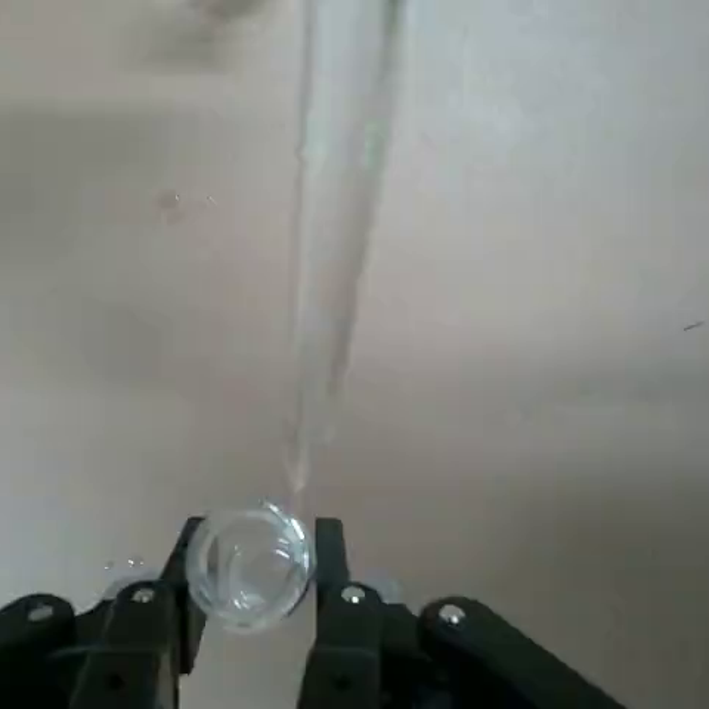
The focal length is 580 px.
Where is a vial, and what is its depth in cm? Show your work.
Position in the image: (251, 564)
Opposite edges: (240, 510), (261, 628)
Size in pixels = sqrt((261 - 240)^2 + (628 - 510)^2) = 120 px
Physical size: about 2.7 cm
Depth = focal length * physical size / size in pixels = 580 * 2.7 / 120 = 13.1 cm
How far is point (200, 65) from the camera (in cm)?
33.9
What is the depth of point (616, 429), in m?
0.30
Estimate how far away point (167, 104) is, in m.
0.34
